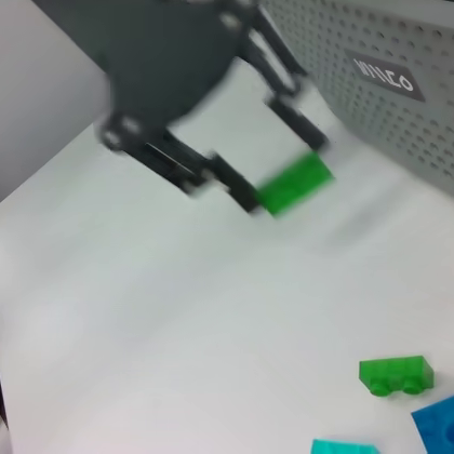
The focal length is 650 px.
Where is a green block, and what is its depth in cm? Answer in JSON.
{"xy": [409, 375], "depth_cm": 30.4}
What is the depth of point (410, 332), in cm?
33.3
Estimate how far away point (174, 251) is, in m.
0.494
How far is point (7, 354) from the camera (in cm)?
53.7
